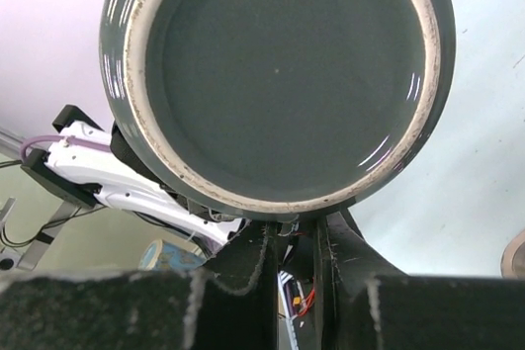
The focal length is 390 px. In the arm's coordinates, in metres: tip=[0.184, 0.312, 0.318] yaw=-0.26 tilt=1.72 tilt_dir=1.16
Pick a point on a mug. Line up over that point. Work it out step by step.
Mug: pixel (277, 51)
Going straight down, the gripper lands: below the image
Offset right in the image ≈ 0.048 m
Offset up in the image ≈ -0.024 m (measured parallel to the ground, though from here the point appears above the landing spot)
Image right, in the arm's axes = (cos(yaw), sin(yaw)) = (cos(-0.26), sin(-0.26)) = (0.966, -0.257)
Image up, in the arm's axes = (-sin(yaw), cos(yaw)) = (0.257, 0.966)
Move = offset right × image right + offset up × image up = 0.048 × (0.966, -0.257) + (-0.024) × (0.257, 0.966) = (0.040, -0.036) m
Goal = tip + move = (0.184, 0.312) + (0.040, -0.036) = (0.224, 0.276) m
Length of the move = √(0.040² + (-0.036)²) = 0.054 m
Lined up to begin with (within 0.02 m)? 0.054 ≥ 0.02, so no
